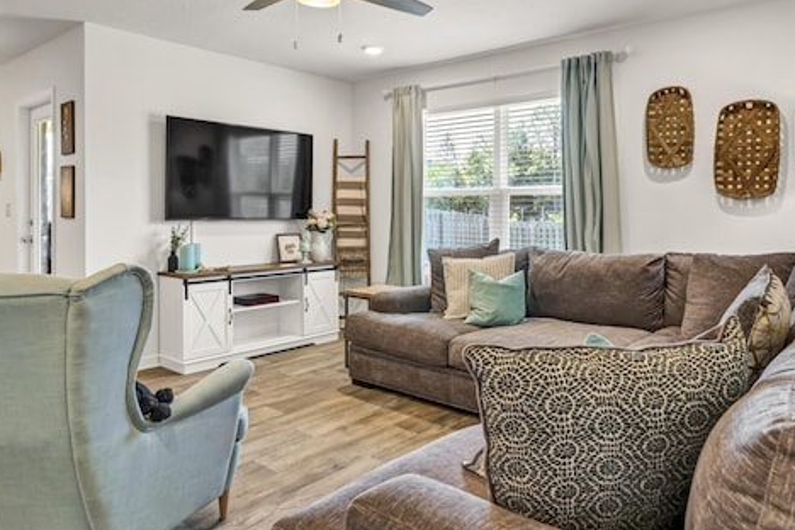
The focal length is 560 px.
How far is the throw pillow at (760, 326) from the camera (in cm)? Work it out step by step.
Opposite edges: (768, 266), (753, 375)
Real size ≈ 28.5 cm
Size in the image = √((768 - 753)² + (375 - 266)²) = 110 px
Distance from the camera = focal length × real size / size in the image = 560 × 28.5 / 110 = 145.1 cm
